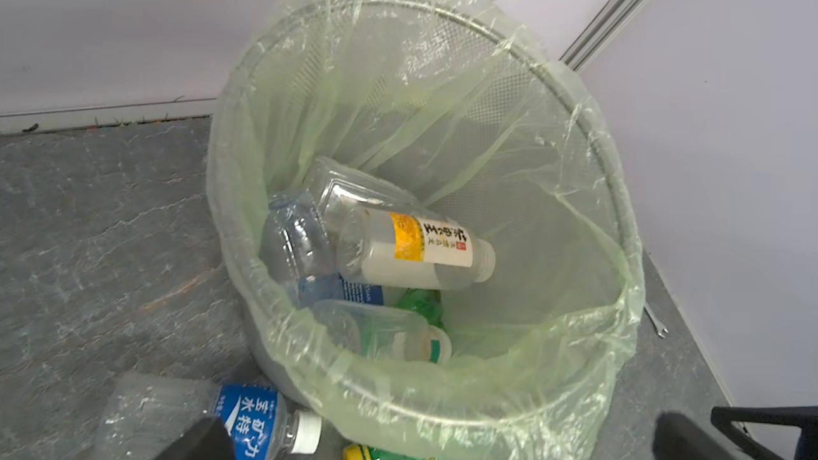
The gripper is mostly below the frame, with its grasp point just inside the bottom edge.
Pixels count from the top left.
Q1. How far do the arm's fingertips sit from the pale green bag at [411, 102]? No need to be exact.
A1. That's about 0.29 meters.

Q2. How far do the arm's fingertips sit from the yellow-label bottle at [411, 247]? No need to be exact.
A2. That's about 0.25 meters.

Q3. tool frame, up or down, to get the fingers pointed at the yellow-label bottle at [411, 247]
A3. Shift down.

